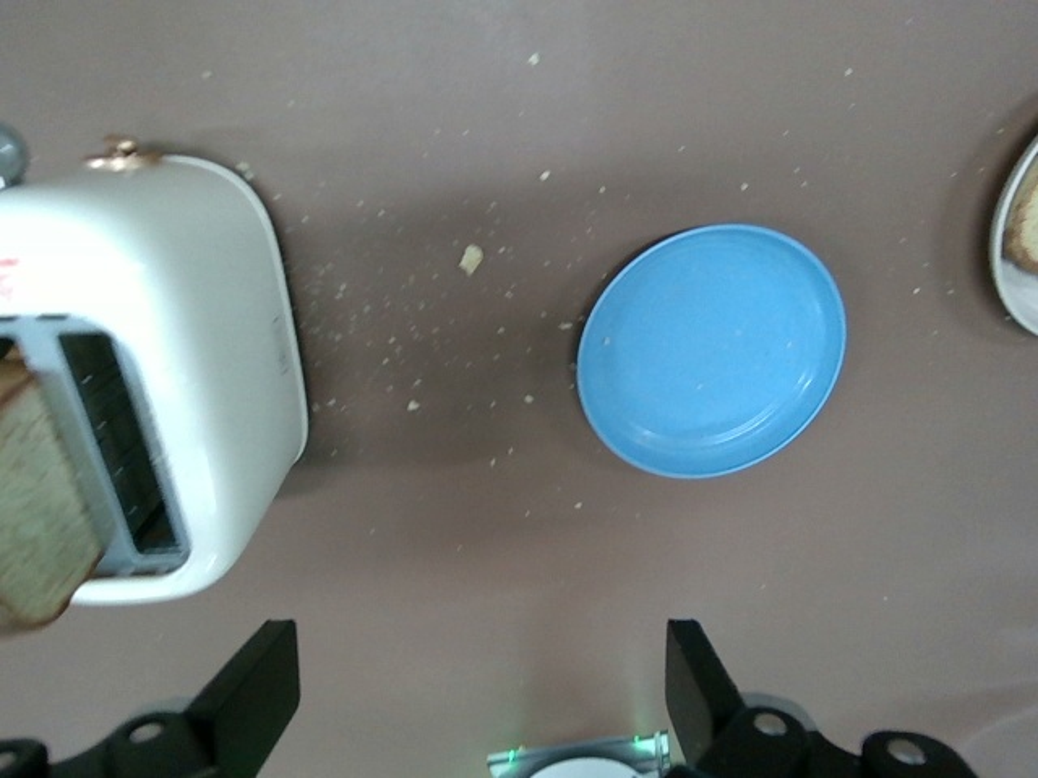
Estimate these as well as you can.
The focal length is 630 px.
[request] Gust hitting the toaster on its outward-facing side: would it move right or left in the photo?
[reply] right
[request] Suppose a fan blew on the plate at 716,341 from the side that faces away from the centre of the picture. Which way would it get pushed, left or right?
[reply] left
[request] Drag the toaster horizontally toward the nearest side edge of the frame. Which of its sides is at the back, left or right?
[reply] right
